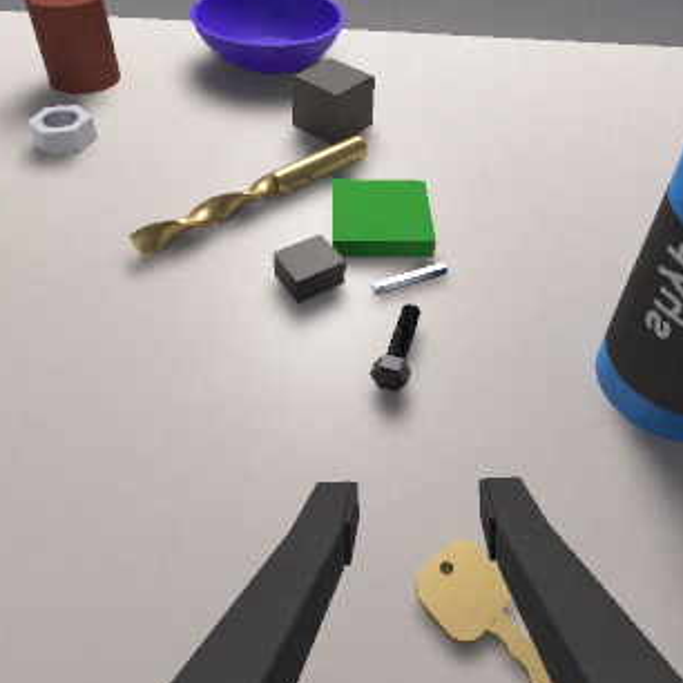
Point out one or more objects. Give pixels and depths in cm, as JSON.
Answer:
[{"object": "key", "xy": [478, 608], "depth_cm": 19.3}, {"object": "bolt", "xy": [400, 347], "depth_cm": 24.4}, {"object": "block", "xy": [309, 268], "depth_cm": 26.6}, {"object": "tile", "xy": [382, 217], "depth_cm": 29.3}]

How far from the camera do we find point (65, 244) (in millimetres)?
293

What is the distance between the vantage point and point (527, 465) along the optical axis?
0.735ft

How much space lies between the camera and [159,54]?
0.411 m

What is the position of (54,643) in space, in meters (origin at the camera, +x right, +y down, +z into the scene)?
(-0.073, 0.077, 0.194)

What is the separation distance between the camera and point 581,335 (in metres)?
0.260

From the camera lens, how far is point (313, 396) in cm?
24.2

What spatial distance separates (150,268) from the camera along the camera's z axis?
28.4 centimetres

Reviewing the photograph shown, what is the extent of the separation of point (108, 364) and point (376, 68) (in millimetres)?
268

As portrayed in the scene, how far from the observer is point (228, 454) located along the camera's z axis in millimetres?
228

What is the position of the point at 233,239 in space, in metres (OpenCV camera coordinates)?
(-0.049, -0.047, 0.296)

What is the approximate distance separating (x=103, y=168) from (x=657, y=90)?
0.354 m

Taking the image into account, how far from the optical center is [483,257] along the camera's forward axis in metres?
0.290

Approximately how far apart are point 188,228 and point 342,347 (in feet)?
0.301
